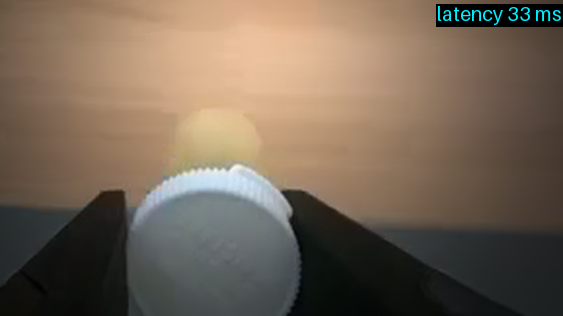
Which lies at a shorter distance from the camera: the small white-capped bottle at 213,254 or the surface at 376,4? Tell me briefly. The small white-capped bottle at 213,254 is closest.
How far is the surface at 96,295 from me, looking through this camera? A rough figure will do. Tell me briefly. About 7 cm from the camera.
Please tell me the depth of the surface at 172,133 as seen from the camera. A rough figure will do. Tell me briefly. The surface at 172,133 sits about 18 cm away.
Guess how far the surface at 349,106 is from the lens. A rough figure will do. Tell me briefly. Roughly 18 cm.
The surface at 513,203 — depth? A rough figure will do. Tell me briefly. Approximately 19 cm.
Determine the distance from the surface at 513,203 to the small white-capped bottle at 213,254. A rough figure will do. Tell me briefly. About 12 cm, straight-line.
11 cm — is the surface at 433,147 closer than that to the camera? Nope
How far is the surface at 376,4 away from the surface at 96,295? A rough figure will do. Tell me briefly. The distance is about 13 cm.
